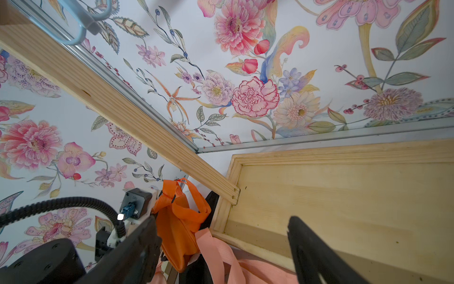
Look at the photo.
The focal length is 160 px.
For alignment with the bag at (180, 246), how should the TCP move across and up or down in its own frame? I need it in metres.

0.093 metres to the left / 0.272 metres down

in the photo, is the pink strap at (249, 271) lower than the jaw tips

yes

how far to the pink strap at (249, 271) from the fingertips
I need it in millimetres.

352 millimetres

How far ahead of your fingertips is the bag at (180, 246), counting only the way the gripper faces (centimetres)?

14.8 centimetres

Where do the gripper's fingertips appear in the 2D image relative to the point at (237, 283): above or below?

above

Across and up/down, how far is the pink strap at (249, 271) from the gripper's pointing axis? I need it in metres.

0.061 metres to the right / 0.322 metres down

